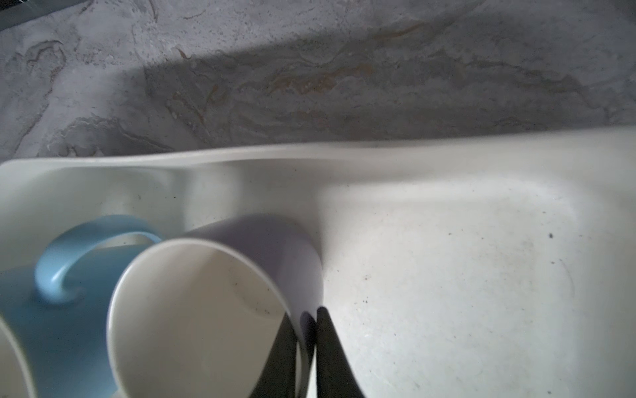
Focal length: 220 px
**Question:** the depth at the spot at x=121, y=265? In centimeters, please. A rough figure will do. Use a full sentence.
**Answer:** The depth of the spot at x=121, y=265 is 13 centimetres.

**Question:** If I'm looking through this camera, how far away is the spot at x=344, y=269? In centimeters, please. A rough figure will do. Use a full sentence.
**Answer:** The distance between the camera and the spot at x=344, y=269 comes out to 16 centimetres.

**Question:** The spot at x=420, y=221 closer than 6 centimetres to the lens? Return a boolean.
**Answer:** false

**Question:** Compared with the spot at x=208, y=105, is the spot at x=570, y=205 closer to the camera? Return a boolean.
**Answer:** true

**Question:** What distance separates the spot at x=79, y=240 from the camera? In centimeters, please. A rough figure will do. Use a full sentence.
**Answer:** The camera sees the spot at x=79, y=240 at a depth of 10 centimetres.

